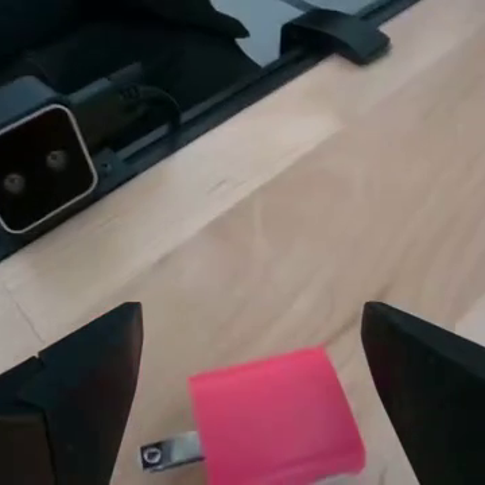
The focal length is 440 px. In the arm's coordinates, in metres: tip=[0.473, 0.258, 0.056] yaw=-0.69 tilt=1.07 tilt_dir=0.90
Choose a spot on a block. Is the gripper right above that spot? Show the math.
Block: at (278, 419)
Where the gripper would land: (248, 391)
Error right in the picture ≈ 0.006 m
Error up in the picture ≈ -0.020 m
Picture right, in the arm's axes = (cos(yaw), sin(yaw)) = (cos(-0.69), sin(-0.69)) = (0.771, -0.637)
Picture up, in the arm's axes = (-sin(yaw), cos(yaw)) = (0.637, 0.771)
Move = error right × picture right + error up × picture up = 0.006 × (0.771, -0.637) + (-0.020) × (0.637, 0.771) = (-0.008, -0.019) m
Goal = tip + move = (0.473, 0.258) + (-0.008, -0.019) = (0.465, 0.239) m
Length of the move = √((-0.008)² + (-0.019)²) = 0.021 m
Lined up (within 0.02 m)? 0.021 ≥ 0.02, so no
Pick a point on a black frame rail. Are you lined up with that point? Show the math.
Black frame rail: at (187, 121)
Where the gripper would land: (248, 391)
Error right in the picture ≈ -0.023 m
Error up in the picture ≈ 0.138 m
Picture right, in the arm's axes = (cos(yaw), sin(yaw)) = (cos(-0.69), sin(-0.69)) = (0.771, -0.637)
Picture up, in the arm's axes = (-sin(yaw), cos(yaw)) = (0.637, 0.771)
Move = error right × picture right + error up × picture up = -0.023 × (0.771, -0.637) + 0.138 × (0.637, 0.771) = (0.070, 0.121) m
Goal = tip + move = (0.473, 0.258) + (0.070, 0.121) = (0.543, 0.379) m
Length of the move = √(0.070² + 0.121²) = 0.140 m
Lined up (within 0.02 m)? 0.140 ≥ 0.02, so no
